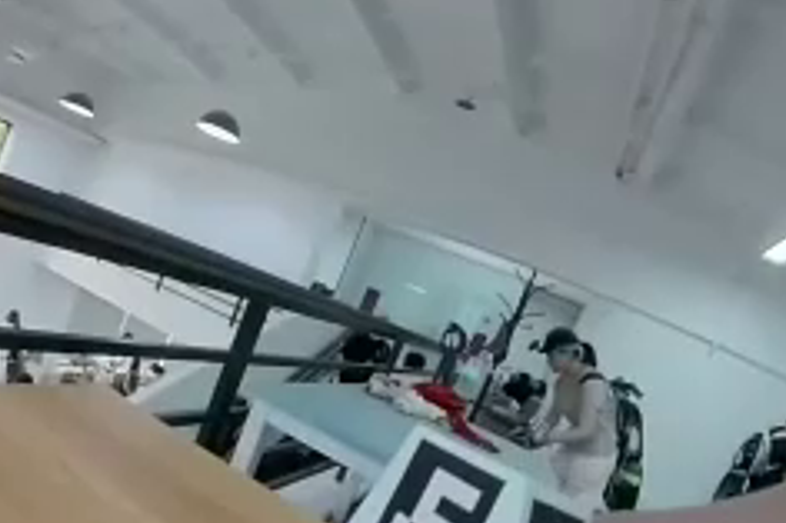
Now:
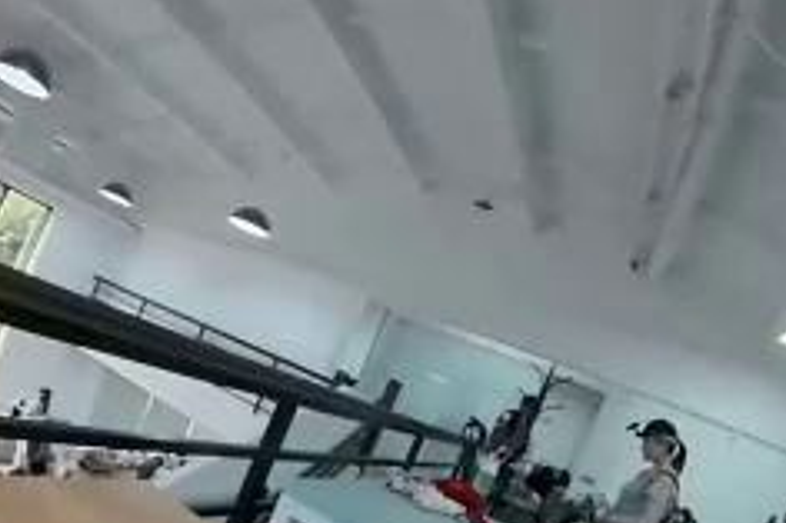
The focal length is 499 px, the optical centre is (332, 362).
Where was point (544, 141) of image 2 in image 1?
[530, 39]
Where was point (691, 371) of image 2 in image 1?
[673, 283]
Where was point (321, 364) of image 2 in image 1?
[296, 274]
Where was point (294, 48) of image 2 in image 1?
out of view
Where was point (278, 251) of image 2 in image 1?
[249, 157]
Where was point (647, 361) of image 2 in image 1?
[629, 271]
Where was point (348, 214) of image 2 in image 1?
[322, 118]
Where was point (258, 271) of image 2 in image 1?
[228, 178]
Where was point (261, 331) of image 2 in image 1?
[233, 241]
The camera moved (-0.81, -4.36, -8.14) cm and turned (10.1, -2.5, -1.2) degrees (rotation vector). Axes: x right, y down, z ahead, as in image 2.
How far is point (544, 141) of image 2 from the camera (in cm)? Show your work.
In image 1: (530, 39)
Lens distortion: too large to triangulate
Estimated depth ≈ 406.2 cm
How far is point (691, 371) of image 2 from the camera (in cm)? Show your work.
In image 1: (673, 283)
Lens distortion: too large to triangulate
Estimated depth ≈ 463.6 cm
